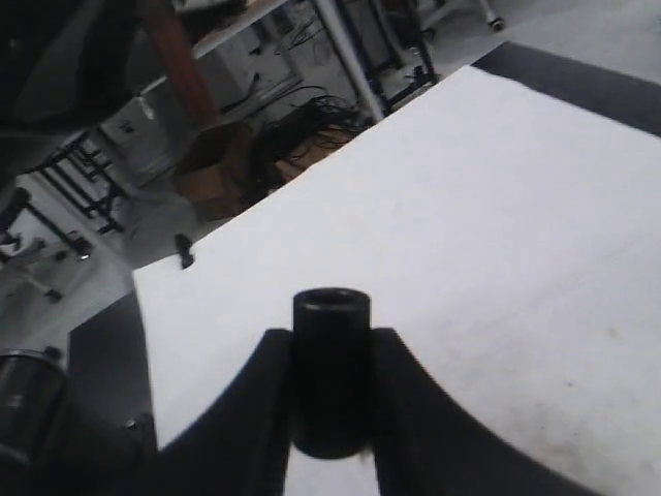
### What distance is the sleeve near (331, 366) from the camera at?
Around 10.5 cm

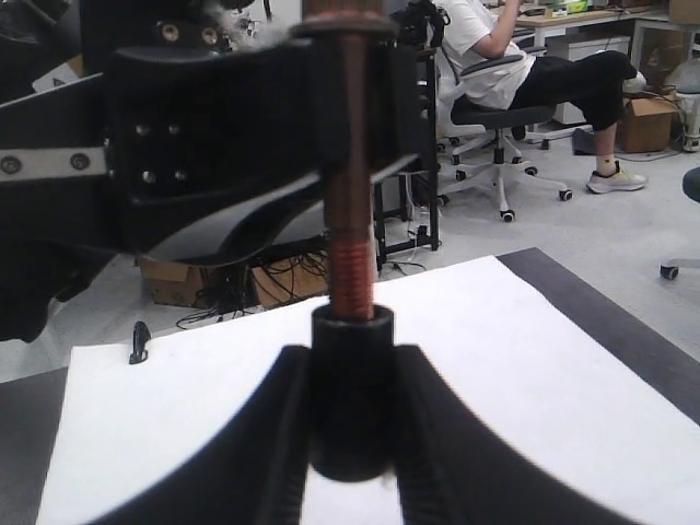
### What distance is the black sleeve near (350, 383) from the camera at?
Around 10.5 cm

